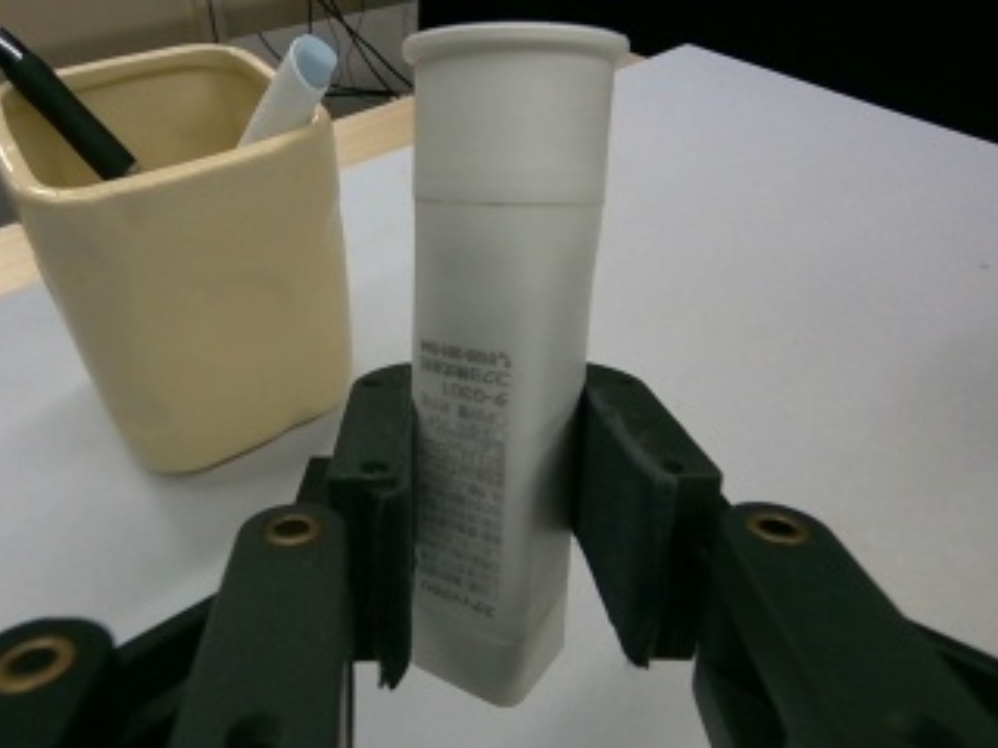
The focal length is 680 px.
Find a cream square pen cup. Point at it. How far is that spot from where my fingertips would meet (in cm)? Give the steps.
Where the fingertips would meet: pixel (494, 419), depth ≈ 11.4 cm
Cream square pen cup: pixel (182, 294), depth ≈ 18.0 cm
Ahead = object depth - fingertip depth = 18.0 - 11.4 = 6.6 cm
Right of the fingertips ≈ -7.7 cm
Down from the fingertips ≈ -2.9 cm
Distance = √(ahead² + right² + down²) = √(6.6² + (-7.7)² + (-2.9)²) = 10.5 cm
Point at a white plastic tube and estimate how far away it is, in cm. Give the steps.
Position in the image: (503, 359)
Opposite edges: (410, 364), (584, 364)
Span in pixels = 584 - 410 = 174 px
Physical span ≈ 2.4 cm
Distance from the camera = focal length · physical span / span in pixels = 680 · 2.4 / 174 = 9.4 cm
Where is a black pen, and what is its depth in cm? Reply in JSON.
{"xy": [42, 85], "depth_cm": 19.2}
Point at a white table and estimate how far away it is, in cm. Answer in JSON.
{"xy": [868, 282], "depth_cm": 33.5}
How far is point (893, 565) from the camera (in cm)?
21.9
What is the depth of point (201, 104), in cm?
22.9
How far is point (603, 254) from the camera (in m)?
0.349
